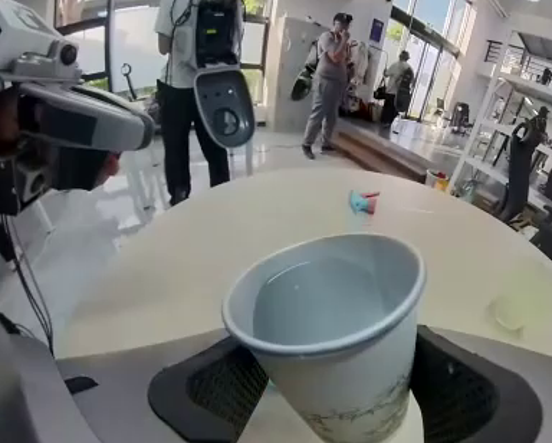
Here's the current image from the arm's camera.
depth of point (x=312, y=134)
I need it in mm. 2682
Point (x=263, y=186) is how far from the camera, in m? 0.516
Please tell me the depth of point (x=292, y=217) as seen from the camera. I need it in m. 0.417
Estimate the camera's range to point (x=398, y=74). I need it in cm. 311.6
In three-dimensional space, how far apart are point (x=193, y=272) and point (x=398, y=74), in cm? 459.4
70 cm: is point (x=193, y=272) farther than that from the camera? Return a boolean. false
